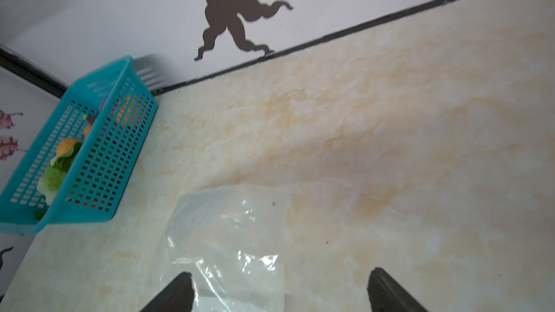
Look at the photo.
[request] find the forward offset of the teal basket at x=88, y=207 from the fingertips along the gripper's pointing direction
[reply] Roughly 23.8 cm
[request] What lateral offset do the fingertips have to make up to be aligned with the teal basket?
[reply] Left by 33.6 cm
